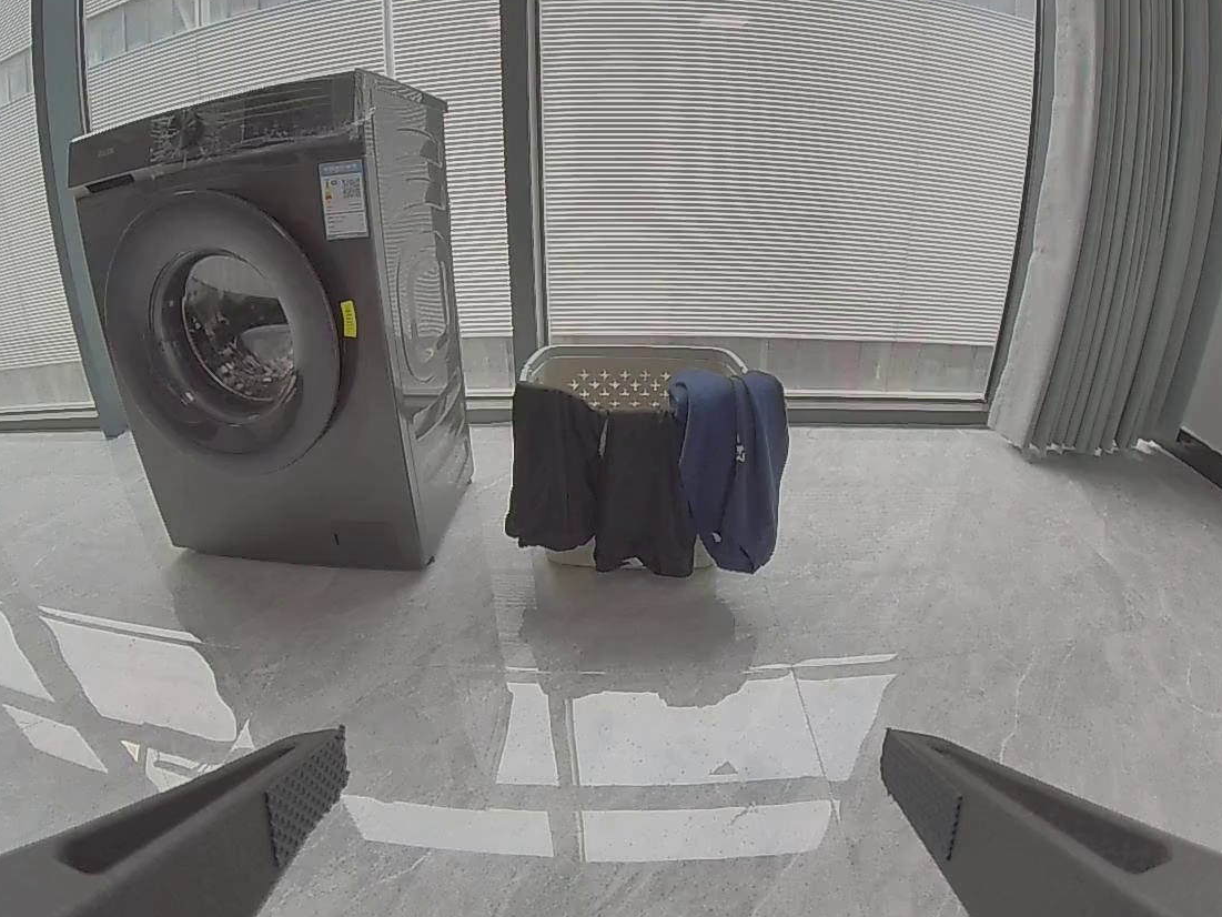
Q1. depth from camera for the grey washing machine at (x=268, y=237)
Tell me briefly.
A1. 730 mm from the camera.

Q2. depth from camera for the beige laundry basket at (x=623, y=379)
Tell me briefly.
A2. 1130 mm from the camera.

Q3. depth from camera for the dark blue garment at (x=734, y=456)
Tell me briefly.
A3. 865 mm from the camera.

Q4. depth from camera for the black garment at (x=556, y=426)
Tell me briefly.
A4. 884 mm from the camera.

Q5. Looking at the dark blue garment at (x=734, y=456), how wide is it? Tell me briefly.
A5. It's about 160 mm across.

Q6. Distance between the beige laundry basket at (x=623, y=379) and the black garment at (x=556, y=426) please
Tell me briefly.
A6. It's about 290 mm.

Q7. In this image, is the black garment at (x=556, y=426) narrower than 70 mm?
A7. No

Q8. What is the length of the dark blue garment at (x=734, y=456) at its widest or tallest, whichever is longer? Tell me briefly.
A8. It measures roughly 307 mm.

